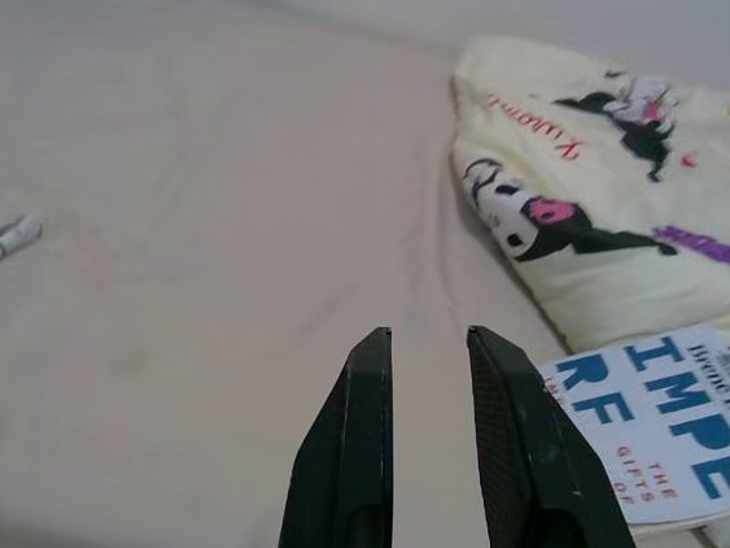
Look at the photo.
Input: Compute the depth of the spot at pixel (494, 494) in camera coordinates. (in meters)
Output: 0.084 meters
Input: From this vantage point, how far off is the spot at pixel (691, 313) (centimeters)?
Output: 42.9 centimeters
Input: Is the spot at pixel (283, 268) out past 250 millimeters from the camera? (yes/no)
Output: yes
